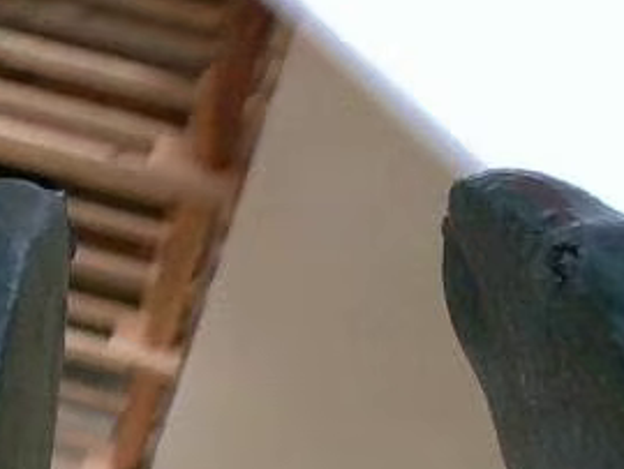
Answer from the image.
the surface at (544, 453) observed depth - 3.4 inches.
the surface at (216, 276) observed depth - 19.5 inches.
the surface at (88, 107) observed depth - 20.3 inches.
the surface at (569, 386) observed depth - 3.1 inches.
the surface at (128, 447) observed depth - 28.6 inches.
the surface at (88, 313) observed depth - 26.3 inches.
